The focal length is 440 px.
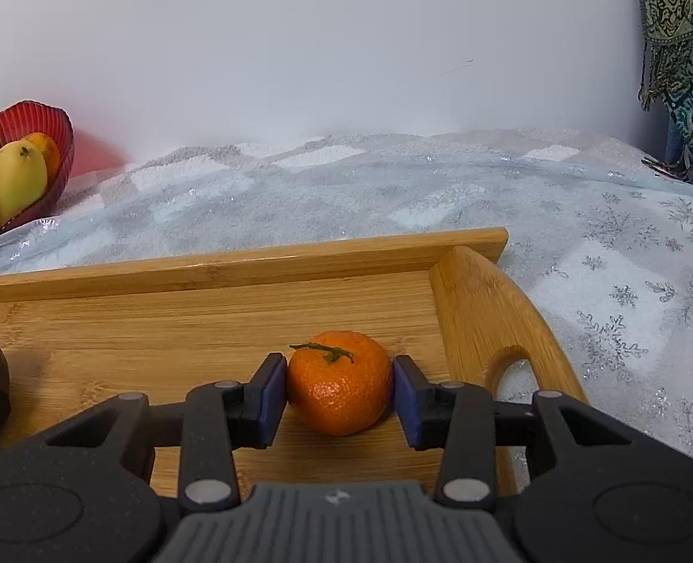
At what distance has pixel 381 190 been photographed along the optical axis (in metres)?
0.33

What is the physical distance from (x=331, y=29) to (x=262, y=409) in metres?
0.47

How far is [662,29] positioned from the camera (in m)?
0.35

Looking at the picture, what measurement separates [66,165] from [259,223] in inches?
10.95

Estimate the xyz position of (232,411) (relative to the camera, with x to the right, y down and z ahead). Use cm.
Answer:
(-2.7, 3.1, 10.1)

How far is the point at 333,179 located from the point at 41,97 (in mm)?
465

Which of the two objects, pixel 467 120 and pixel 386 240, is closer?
pixel 386 240

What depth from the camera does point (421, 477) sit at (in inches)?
5.68

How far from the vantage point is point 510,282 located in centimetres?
17.6

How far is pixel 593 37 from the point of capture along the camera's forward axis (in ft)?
1.41

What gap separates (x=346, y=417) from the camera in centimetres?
14.7

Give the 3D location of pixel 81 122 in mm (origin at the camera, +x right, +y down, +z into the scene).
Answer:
(-368, -217, 505)

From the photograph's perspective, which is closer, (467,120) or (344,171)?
(344,171)

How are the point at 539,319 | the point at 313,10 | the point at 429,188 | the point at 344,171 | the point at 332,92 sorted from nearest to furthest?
the point at 539,319
the point at 429,188
the point at 344,171
the point at 313,10
the point at 332,92

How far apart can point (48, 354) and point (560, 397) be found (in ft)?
0.82

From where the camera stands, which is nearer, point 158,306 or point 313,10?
point 158,306

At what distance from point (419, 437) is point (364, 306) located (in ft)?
0.38

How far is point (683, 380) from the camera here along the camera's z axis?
6.34 inches

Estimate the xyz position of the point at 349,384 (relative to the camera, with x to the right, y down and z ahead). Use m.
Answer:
(0.001, 0.035, 0.147)

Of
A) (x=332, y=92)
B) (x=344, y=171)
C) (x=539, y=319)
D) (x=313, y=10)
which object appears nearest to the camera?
(x=539, y=319)

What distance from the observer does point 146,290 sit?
242mm

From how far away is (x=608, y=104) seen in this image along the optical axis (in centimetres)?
48.1

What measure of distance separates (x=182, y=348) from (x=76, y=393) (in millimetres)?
62
